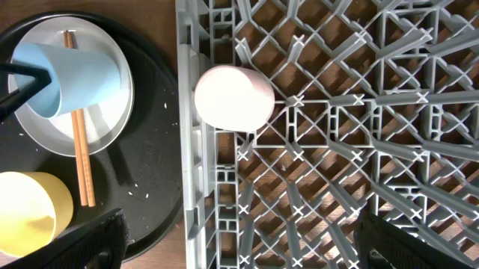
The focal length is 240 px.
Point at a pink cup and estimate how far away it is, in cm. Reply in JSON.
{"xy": [234, 97], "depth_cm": 21.7}
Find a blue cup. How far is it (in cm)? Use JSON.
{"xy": [77, 76], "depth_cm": 25.8}
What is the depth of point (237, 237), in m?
0.32
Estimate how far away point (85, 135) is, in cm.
33.1
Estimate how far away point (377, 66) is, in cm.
28.5
